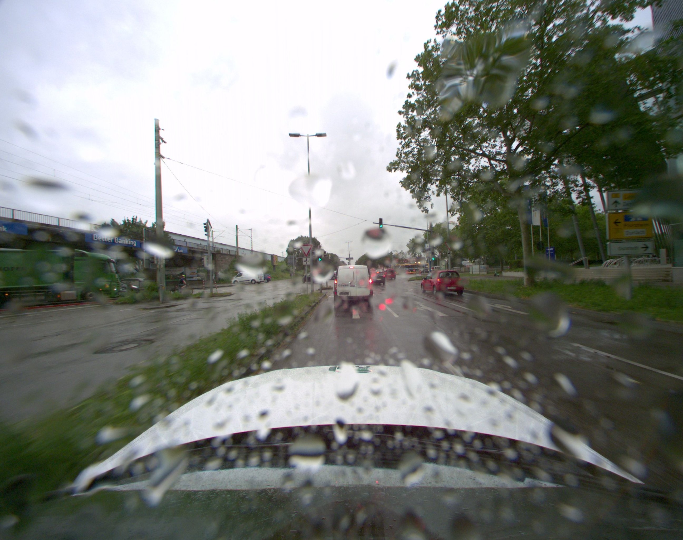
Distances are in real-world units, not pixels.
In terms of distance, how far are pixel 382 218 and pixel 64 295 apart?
80.3 ft

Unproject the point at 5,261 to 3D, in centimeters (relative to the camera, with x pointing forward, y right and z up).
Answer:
(1670, -2225, 47)

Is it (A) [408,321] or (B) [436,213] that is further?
(B) [436,213]

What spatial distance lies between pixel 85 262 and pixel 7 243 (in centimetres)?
1286

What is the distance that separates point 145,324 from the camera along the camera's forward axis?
9.11 meters

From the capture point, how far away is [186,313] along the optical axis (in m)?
20.1

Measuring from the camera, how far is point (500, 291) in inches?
532

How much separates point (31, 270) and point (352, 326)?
74.5 ft

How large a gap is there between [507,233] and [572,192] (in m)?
30.7

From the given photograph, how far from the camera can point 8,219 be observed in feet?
68.8

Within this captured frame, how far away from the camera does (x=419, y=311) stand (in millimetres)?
9172

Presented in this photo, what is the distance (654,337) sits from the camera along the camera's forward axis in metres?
5.38

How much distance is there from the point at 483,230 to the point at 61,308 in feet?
165

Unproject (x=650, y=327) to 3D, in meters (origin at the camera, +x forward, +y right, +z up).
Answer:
(6.32, 7.52, -1.45)

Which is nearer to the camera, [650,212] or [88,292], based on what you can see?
[650,212]

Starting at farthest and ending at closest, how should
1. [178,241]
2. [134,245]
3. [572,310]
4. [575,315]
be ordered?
[178,241], [134,245], [572,310], [575,315]

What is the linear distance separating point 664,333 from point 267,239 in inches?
579

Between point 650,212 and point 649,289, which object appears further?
point 649,289

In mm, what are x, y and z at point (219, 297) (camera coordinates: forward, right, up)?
(19422, -9629, -2179)

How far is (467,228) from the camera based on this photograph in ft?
144

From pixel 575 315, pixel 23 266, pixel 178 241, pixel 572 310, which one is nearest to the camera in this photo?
pixel 575 315

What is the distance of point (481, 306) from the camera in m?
10.2

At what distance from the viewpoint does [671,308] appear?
7.08 m
